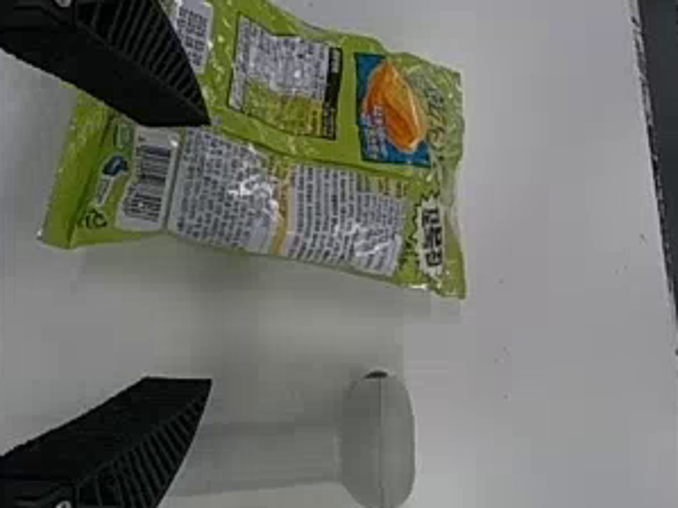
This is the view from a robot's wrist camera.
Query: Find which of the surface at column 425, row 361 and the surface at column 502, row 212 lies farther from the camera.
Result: the surface at column 502, row 212
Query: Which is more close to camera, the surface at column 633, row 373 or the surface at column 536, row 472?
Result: the surface at column 536, row 472
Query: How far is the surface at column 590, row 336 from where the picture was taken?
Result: 406 mm
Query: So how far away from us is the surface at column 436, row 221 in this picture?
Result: 313 mm
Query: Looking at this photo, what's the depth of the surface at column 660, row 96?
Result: 1910 mm
